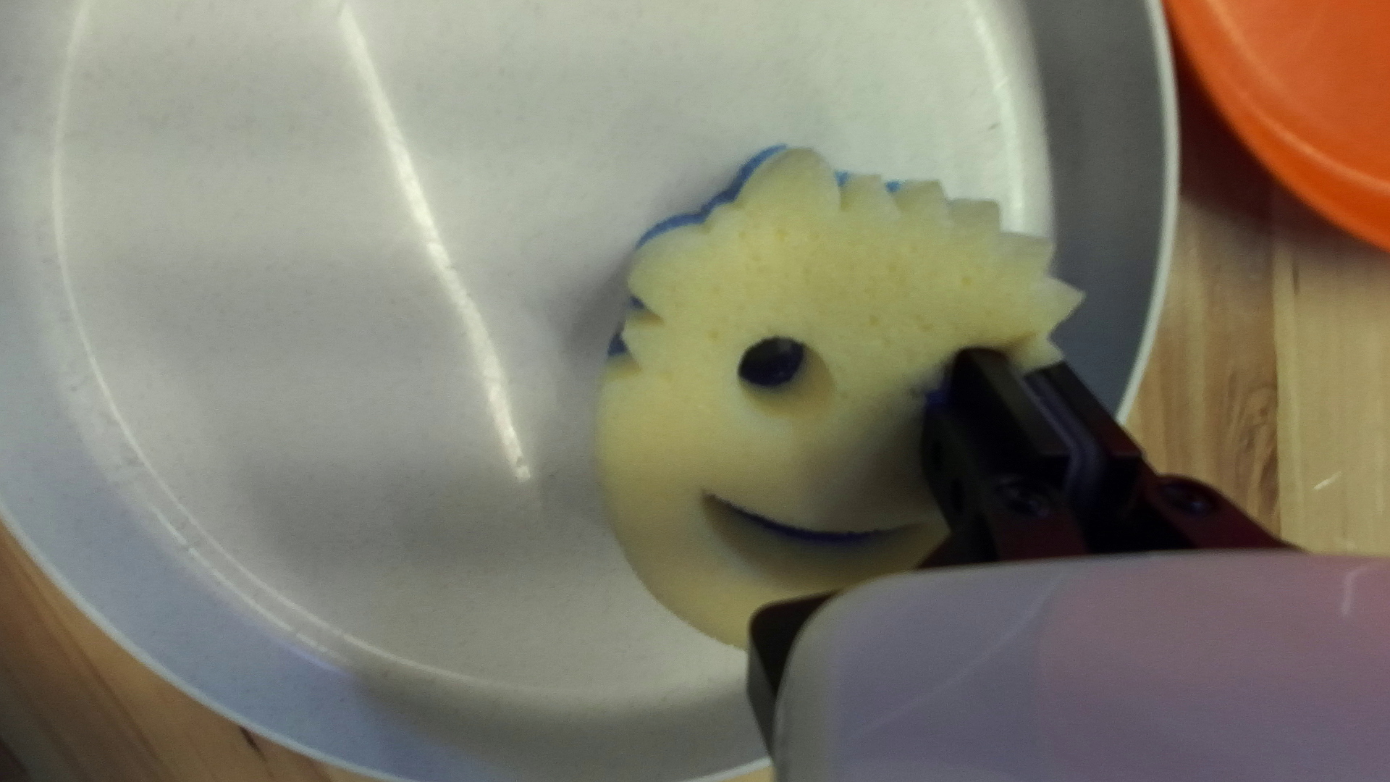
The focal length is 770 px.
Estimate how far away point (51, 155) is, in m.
0.16
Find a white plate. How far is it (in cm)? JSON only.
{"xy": [335, 191], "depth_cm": 16.5}
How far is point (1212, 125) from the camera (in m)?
0.17
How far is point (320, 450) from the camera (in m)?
0.18
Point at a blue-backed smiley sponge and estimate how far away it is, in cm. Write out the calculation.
Location: (818, 289)
Edges: (656, 597), (926, 182)
Apparent size = sqrt((926 - 656)^2 + (597 - 182)^2) = 495 px
Physical size: about 10.0 cm
Distance = focal length * physical size / apparent size = 770 * 10.0 / 495 = 15.6 cm
